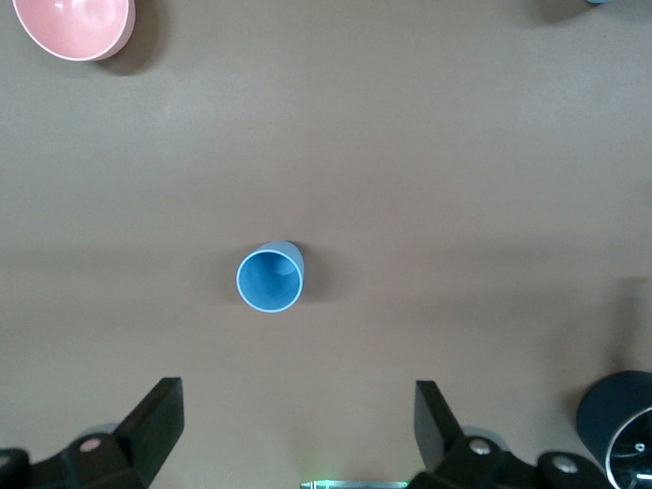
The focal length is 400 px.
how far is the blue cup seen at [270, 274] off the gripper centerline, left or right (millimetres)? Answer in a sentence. To be in line with the blue cup seen at [270, 274], the fingertips should slide 66 mm left.
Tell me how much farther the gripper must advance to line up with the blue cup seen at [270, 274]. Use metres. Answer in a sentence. The along-axis distance from the fingertips to the blue cup seen at [270, 274] works out to 0.387 m.
